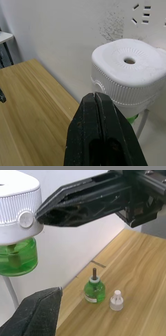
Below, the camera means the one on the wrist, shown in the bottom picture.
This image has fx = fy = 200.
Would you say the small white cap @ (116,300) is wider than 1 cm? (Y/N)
Y.
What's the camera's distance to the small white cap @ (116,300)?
39.2 cm.
